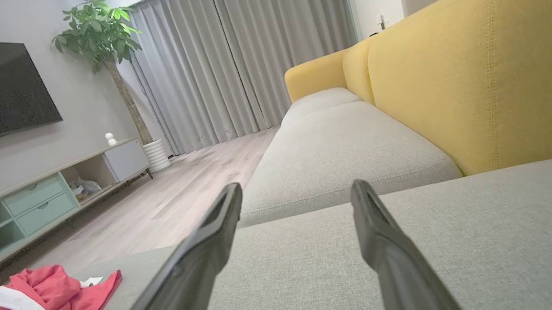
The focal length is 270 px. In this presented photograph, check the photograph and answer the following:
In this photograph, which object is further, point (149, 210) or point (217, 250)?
point (149, 210)

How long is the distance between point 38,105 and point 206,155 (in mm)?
1605

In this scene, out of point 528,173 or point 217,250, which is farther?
point 528,173

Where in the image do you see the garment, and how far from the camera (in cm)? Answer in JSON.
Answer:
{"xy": [29, 306], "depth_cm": 34.4}

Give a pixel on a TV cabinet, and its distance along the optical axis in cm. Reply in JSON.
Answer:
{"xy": [24, 196], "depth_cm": 186.4}

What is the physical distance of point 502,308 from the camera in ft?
0.653

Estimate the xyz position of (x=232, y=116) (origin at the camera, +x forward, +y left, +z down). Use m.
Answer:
(3.873, 0.603, -0.531)

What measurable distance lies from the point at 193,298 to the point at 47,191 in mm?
2558

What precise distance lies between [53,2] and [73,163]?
190.3cm

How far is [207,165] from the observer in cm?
286.0

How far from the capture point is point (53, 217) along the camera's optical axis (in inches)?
78.58

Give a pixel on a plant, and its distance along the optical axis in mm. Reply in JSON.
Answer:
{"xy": [101, 37], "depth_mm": 2974}

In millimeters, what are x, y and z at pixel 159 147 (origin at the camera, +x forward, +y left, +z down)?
(3342, 1396, -86)

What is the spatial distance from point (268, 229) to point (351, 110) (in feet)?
3.155

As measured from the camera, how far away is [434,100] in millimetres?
677

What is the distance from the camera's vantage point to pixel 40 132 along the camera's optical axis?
242.6 centimetres

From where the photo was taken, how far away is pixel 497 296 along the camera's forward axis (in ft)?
0.685

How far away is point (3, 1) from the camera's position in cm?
243.1

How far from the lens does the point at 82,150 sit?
276.8cm

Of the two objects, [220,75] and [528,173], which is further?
[220,75]
